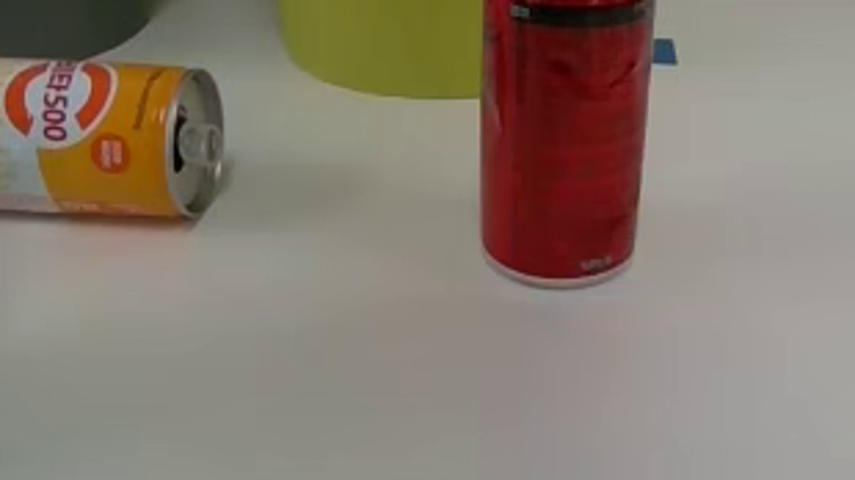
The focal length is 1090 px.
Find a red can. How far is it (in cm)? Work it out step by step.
Pixel: (566, 48)
Edge pixels: (484, 106), (644, 112)
Size in the image = sqrt((644 - 484)**2 + (112 - 106)**2) = 160 px
Actual size ~ 4.9 cm
Distance from the camera = focal length * actual size / size in the image = 1090 * 4.9 / 160 = 33.4 cm
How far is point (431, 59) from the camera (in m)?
0.486
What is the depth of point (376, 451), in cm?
28.4
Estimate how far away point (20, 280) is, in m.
0.348
